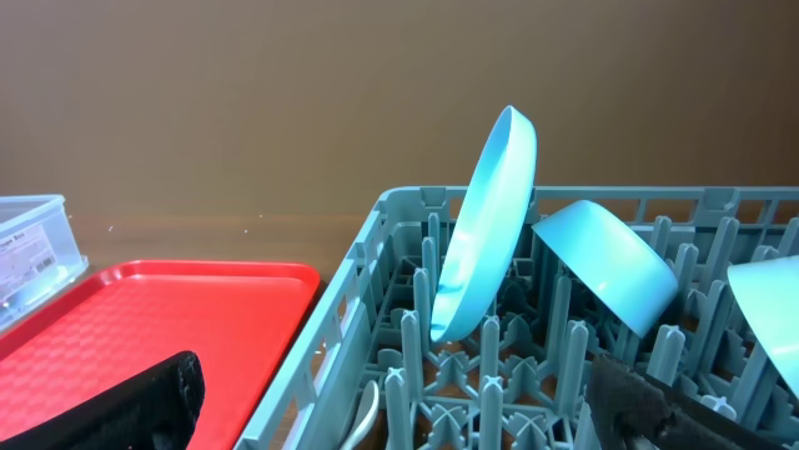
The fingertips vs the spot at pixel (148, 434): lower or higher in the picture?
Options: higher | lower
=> higher
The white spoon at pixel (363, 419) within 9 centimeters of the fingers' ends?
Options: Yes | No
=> No
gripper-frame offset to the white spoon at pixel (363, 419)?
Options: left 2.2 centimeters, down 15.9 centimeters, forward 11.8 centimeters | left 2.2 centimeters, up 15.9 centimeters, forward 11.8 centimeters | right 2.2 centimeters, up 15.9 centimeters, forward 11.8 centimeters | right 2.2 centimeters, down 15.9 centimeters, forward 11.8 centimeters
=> left 2.2 centimeters, down 15.9 centimeters, forward 11.8 centimeters
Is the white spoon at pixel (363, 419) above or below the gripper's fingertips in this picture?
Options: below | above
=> below
